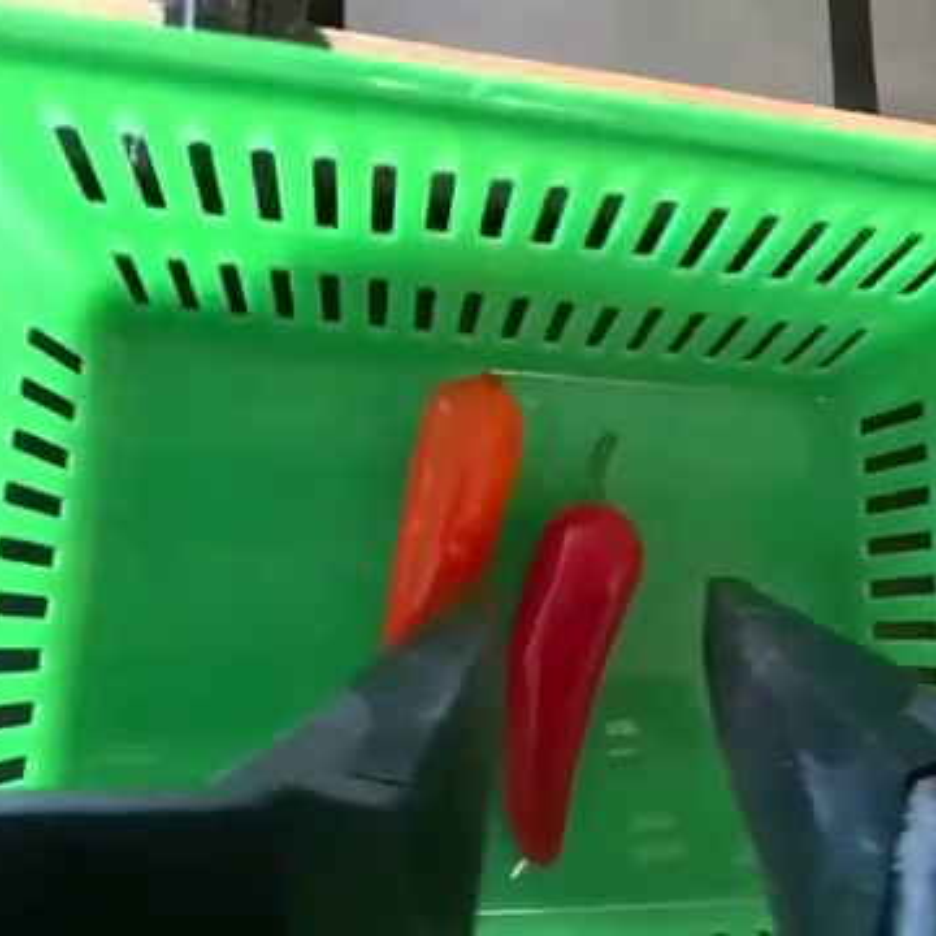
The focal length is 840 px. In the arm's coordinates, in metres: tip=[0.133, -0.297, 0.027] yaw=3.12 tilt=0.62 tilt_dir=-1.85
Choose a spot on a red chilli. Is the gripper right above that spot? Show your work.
Red chilli: pixel (562, 664)
Where the gripper would land: (588, 621)
Offset right in the image ≈ -0.004 m
Offset up in the image ≈ -0.006 m
Image right, in the arm's axes = (cos(yaw), sin(yaw)) = (cos(3.12), sin(3.12)) = (-1.000, 0.022)
Image up, in the arm's axes = (-sin(yaw), cos(yaw)) = (-0.022, -1.000)
Move = offset right × image right + offset up × image up = -0.004 × (-1.000, 0.022) + (-0.006) × (-0.022, -1.000) = (0.004, 0.006) m
Goal = tip + move = (0.133, -0.297) + (0.004, 0.006) = (0.137, -0.291) m
Distance to move = √(0.004² + 0.006²) = 0.007 m
Lined up (within 0.02 m)? 0.007 < 0.02, so yes
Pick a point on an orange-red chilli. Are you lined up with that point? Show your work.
Orange-red chilli: pixel (451, 508)
Where the gripper would land: (588, 621)
Offset right in the image ≈ -0.021 m
Offset up in the image ≈ 0.016 m
Image right, in the arm's axes = (cos(yaw), sin(yaw)) = (cos(3.12), sin(3.12)) = (-1.000, 0.022)
Image up, in the arm's axes = (-sin(yaw), cos(yaw)) = (-0.022, -1.000)
Move = offset right × image right + offset up × image up = -0.021 × (-1.000, 0.022) + 0.016 × (-0.022, -1.000) = (0.021, -0.016) m
Goal = tip + move = (0.133, -0.297) + (0.021, -0.016) = (0.154, -0.313) m
Distance to move = √(0.021² + (-0.016)²) = 0.026 m
Lined up (within 0.02 m)? 0.026 ≥ 0.02, so no
